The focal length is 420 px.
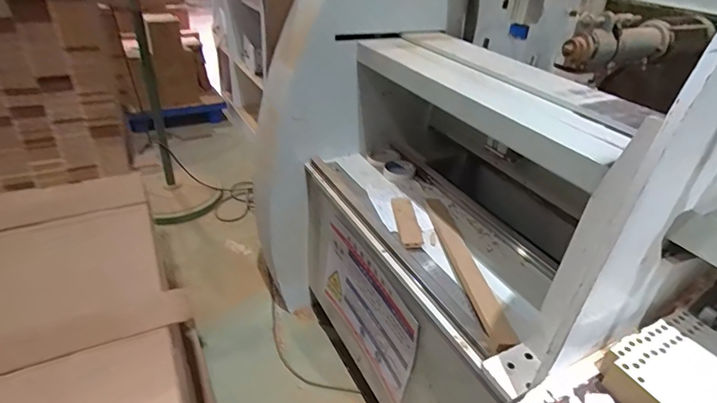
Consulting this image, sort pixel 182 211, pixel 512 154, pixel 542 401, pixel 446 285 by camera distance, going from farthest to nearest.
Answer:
pixel 182 211 → pixel 512 154 → pixel 446 285 → pixel 542 401

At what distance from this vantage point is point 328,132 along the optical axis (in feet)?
3.594

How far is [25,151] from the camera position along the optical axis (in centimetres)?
58.5

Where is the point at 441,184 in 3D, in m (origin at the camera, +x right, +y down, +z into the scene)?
(0.209, -0.042, 1.072)

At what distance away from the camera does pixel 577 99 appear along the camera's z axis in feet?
2.334

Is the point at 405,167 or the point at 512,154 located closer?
the point at 512,154

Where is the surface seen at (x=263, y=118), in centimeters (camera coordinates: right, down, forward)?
(-25.7, -22.6, 115.2)

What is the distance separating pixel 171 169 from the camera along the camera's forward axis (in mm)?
1773

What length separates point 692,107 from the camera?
12.44 inches

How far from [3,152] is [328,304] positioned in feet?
2.789

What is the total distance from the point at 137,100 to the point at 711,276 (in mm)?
2081

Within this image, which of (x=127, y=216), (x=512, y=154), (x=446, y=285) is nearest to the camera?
(x=127, y=216)

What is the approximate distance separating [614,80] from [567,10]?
341mm

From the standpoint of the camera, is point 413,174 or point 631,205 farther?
point 413,174

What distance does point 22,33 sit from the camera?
1.621 feet

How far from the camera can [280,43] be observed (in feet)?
3.439

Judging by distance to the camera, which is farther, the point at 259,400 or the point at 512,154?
the point at 259,400

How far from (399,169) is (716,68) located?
79.9 centimetres

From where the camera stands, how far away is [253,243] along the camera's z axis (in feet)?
5.380

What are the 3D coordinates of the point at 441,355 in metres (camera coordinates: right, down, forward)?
(0.150, 0.280, 0.770)

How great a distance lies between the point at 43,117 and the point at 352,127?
0.689m

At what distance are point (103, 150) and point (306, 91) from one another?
502 millimetres

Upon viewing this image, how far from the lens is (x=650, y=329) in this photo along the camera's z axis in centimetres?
51.1
